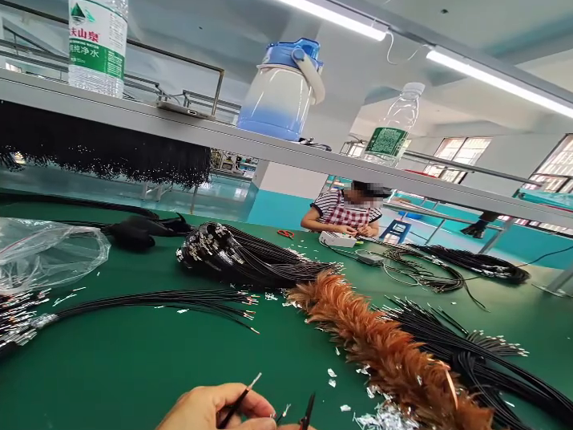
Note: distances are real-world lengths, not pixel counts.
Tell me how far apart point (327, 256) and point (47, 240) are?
88.1 centimetres

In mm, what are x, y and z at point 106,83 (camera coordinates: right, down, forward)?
(-250, -240, 348)

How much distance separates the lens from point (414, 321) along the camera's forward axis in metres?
0.676

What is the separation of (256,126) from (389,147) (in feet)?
0.778

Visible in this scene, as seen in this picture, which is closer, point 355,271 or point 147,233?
point 147,233

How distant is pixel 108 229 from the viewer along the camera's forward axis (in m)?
0.711

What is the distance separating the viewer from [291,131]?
1.499 feet

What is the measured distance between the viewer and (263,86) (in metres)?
0.425

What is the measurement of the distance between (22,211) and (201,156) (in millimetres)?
1160

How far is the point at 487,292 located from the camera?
111.0 cm

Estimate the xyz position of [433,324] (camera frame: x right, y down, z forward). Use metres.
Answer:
(0.395, 0.393, 0.681)

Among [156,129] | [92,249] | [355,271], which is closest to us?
[156,129]

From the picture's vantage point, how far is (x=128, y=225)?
0.698 meters

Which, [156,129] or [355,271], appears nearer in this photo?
[156,129]

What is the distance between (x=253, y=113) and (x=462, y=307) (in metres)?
1.025

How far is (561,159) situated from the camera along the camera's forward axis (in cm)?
685.2

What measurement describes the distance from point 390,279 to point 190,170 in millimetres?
1627

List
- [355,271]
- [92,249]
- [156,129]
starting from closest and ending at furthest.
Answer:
[156,129]
[92,249]
[355,271]

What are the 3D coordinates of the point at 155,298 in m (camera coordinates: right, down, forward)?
(-0.268, 0.227, 0.480)

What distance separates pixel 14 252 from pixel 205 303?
370 millimetres

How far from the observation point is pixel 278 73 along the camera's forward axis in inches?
16.50

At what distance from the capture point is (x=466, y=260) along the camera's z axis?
58.71 inches
